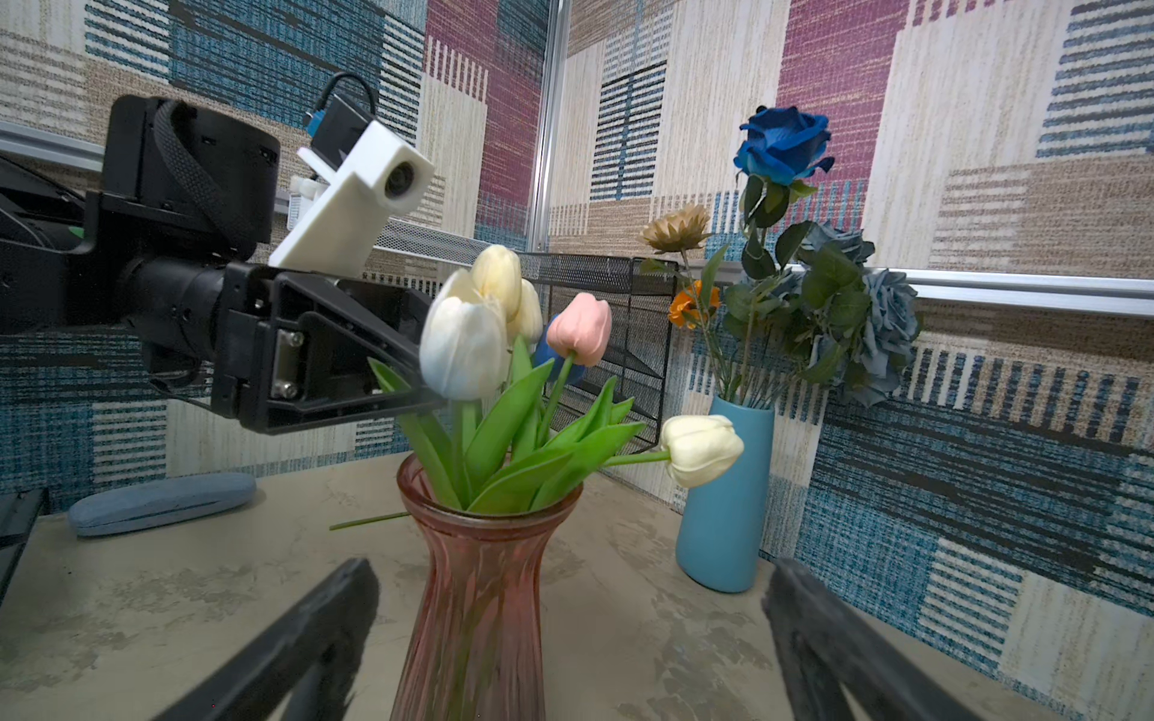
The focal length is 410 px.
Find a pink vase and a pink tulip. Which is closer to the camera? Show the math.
Pink vase: at (470, 674), depth ≈ 20.5 cm
Pink tulip: at (591, 334), depth ≈ 25.3 cm
Comparison: 20.5 < 25.3
Answer: pink vase
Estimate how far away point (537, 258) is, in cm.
84.5
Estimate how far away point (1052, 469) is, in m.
0.423
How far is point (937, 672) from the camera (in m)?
0.423
